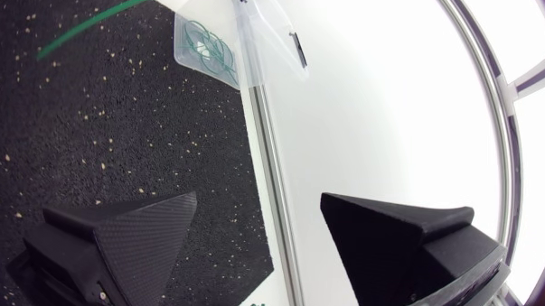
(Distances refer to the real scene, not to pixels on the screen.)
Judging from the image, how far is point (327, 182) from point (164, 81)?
~46.6 cm.

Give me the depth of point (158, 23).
~27.1 cm.

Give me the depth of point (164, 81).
~27.8 cm.

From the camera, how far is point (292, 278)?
~54.1 cm.

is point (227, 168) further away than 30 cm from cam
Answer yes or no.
Yes.

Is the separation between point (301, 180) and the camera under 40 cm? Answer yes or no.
No.

